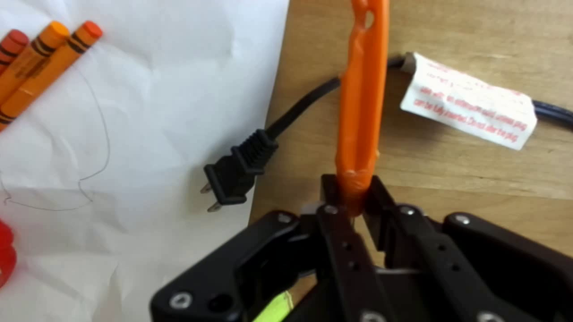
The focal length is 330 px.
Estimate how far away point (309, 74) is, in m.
0.169
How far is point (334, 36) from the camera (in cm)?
16.0
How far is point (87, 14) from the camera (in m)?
0.148
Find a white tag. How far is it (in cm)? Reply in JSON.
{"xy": [490, 111], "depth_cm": 15.1}
